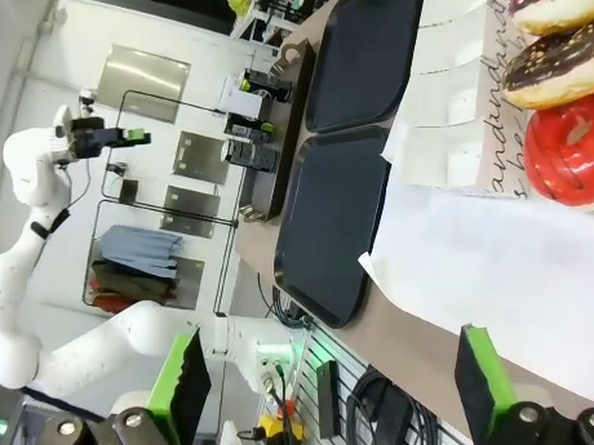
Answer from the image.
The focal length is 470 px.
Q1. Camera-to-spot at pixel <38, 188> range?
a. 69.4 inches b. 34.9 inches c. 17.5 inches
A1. b

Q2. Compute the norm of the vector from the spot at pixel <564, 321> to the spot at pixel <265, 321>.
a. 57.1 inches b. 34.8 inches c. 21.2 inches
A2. b

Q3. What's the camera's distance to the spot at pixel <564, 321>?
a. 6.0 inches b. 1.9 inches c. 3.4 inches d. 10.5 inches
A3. d

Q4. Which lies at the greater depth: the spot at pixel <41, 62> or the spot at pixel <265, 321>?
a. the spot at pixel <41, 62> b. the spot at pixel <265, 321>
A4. a

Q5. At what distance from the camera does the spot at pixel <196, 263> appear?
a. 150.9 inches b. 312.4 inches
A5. a

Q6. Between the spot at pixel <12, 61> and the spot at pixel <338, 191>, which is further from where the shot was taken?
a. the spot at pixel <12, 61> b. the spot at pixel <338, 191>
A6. a

